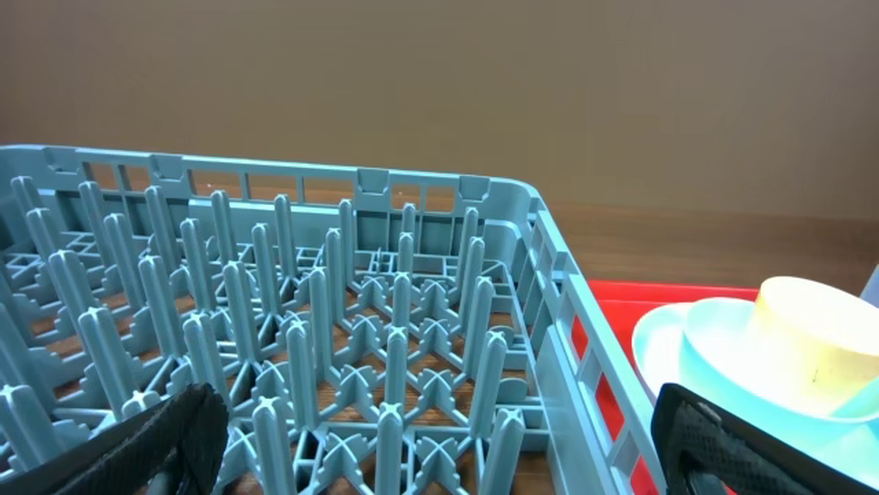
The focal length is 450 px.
1. Give the horizontal direction the cup near (817, 345) has to move in to be centred in the image.
left
2. Which direction, right or left, gets the rack pegs near (320, 314) over to the cup near (817, 345)?
right
3. fingertips past the rack pegs near (320, 314) after moving the gripper 30 centimeters forward? (yes/no)
yes
4. Does 30 centimeters of forward motion overshoot the cup near (817, 345), in terms of where the gripper's fingertips end up? (yes/no)
yes
